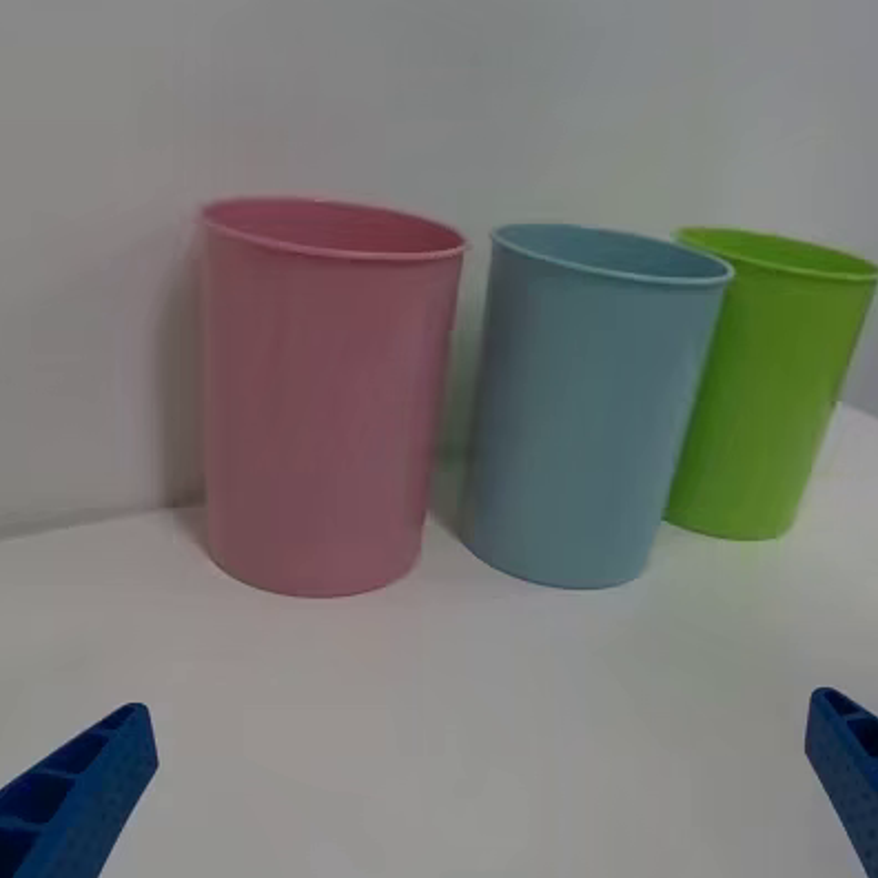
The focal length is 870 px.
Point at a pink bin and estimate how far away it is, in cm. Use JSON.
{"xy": [327, 397], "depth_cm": 49.9}
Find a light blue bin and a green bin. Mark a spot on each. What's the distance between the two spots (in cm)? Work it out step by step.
Light blue bin: pixel (595, 406), depth ~ 55.0 cm
Green bin: pixel (761, 384), depth ~ 64.8 cm
Offset across the image ~ 13.8 cm
Depth offset = 64.8 - 55.0 = 9.8 cm
Straight-line distance = sqrt(offset across the image**2 + depth offset**2) = sqrt(13.8**2 + 9.8**2) = 16.9 cm
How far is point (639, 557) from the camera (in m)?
0.626
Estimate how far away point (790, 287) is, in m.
0.613
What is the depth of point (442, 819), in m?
0.394
